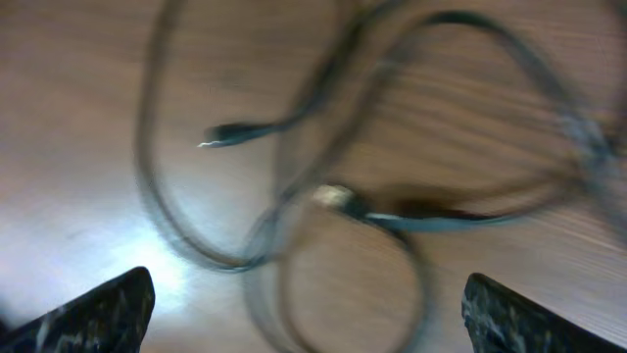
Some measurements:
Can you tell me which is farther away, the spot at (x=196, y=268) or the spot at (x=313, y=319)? the spot at (x=196, y=268)
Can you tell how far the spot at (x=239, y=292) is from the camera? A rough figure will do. 24 cm
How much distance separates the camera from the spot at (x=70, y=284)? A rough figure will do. 33 cm
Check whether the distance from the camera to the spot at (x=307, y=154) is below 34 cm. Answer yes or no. yes
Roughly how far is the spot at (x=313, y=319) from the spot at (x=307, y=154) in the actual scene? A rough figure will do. 11 cm
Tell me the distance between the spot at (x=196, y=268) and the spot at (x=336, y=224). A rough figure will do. 13 cm
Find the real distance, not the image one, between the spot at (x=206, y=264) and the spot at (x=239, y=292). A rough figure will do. 4 cm
